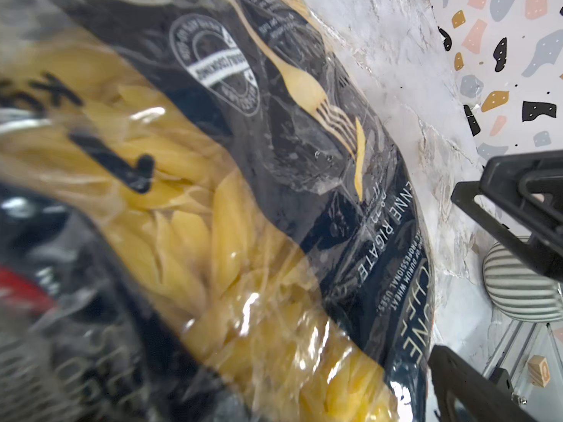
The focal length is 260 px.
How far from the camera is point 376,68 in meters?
0.287

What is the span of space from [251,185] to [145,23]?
54mm

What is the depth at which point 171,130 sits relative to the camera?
79 mm

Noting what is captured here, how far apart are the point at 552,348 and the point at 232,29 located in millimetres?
634

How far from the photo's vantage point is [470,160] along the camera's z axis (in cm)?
36.7

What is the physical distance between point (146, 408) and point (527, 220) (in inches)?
5.55

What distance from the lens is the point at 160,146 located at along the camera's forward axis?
75 mm

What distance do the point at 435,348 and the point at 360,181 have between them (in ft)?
0.235

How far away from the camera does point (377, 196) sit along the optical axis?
12.7 cm

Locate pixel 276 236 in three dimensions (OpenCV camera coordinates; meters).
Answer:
(-0.001, 0.008, 0.090)

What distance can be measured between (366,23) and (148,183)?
0.325 meters

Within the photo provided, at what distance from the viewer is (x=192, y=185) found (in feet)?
0.256

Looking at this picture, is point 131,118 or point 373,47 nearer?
point 131,118

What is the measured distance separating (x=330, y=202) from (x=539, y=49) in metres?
0.492

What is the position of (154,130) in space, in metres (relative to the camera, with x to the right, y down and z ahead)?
(-0.035, -0.021, 0.076)

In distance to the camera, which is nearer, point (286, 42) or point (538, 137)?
point (286, 42)

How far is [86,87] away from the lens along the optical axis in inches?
2.76

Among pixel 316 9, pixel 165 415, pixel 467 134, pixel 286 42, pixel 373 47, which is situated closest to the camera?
pixel 165 415

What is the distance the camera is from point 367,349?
0.097 m

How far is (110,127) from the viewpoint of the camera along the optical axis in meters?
0.070

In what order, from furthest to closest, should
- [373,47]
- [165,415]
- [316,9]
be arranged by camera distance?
[373,47], [316,9], [165,415]

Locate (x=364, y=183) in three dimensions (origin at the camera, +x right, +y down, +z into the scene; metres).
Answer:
(0.041, -0.012, 0.123)

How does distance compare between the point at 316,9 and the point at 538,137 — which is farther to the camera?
the point at 538,137
